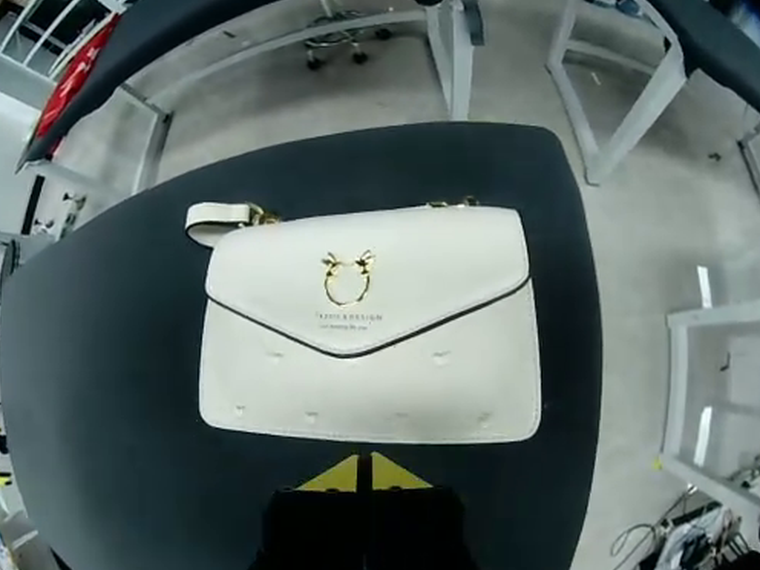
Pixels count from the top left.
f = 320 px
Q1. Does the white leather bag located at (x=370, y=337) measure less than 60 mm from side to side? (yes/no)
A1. No.

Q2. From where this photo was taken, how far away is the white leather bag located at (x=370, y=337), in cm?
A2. Maybe 15.7 cm.

